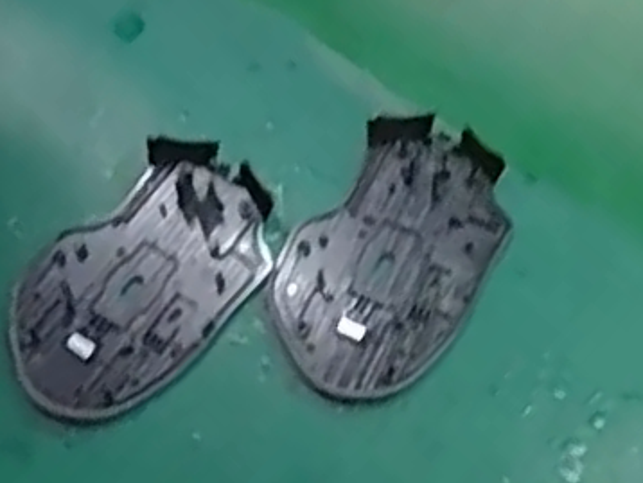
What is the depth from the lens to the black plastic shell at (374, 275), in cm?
41.3
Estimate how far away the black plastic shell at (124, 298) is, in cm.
41.0
